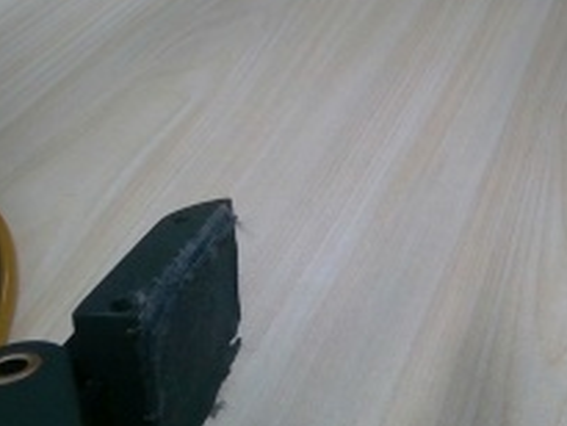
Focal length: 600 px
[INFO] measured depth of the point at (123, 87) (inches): 10.5
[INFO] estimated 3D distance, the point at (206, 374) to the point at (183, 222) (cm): 2.3
